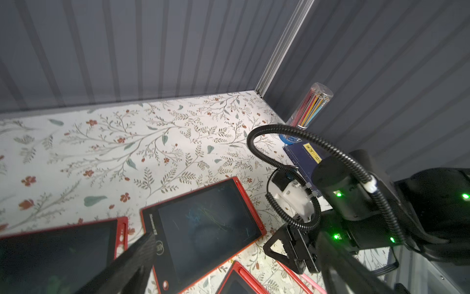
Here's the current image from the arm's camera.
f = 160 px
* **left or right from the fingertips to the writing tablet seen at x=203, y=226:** Left.
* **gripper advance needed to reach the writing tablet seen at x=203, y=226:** 160 mm.
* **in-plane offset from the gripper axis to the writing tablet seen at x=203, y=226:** Left: 62 mm, then down: 188 mm.
